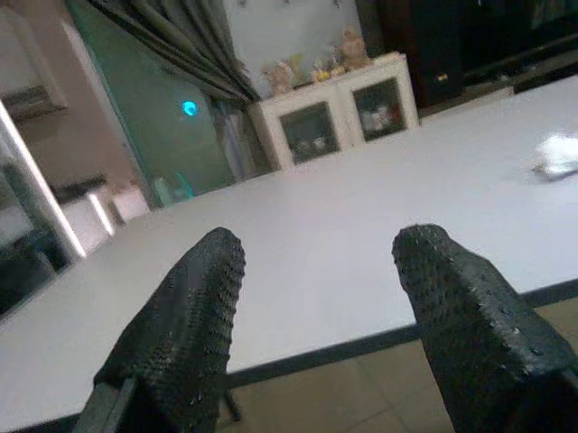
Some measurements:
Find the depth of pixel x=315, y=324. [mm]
305 mm
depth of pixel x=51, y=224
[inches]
46.6 in
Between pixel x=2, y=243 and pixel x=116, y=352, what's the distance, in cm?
111.5 cm
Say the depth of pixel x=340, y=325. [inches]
11.6 in
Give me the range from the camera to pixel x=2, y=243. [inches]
36.5 in
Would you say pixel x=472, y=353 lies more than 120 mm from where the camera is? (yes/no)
no
